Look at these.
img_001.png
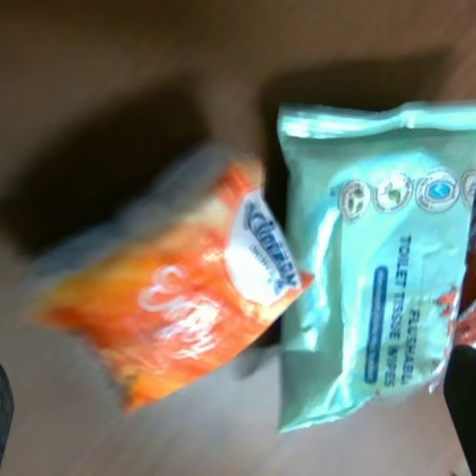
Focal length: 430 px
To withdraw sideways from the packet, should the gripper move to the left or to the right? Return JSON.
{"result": "left"}

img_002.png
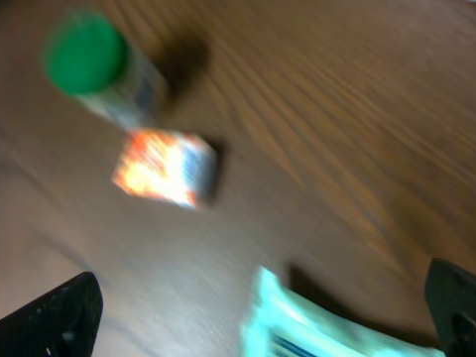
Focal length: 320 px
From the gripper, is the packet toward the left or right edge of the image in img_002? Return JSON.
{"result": "left"}

